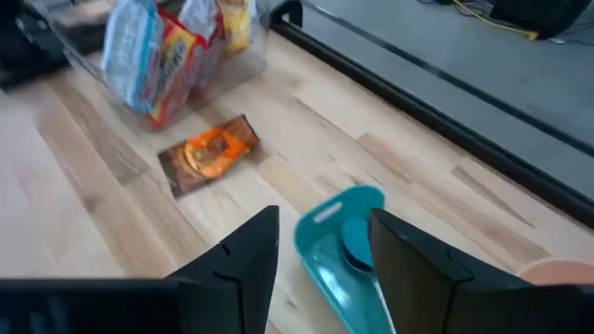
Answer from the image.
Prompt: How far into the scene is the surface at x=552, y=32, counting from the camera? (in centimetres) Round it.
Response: 220

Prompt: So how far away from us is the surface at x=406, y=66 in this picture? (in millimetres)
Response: 2010

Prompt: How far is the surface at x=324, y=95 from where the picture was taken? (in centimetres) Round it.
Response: 46

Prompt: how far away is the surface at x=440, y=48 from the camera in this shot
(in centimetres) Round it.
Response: 214

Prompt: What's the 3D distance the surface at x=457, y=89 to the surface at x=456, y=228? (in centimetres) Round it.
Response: 184

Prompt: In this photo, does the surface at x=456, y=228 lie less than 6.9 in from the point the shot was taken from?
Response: Nope.

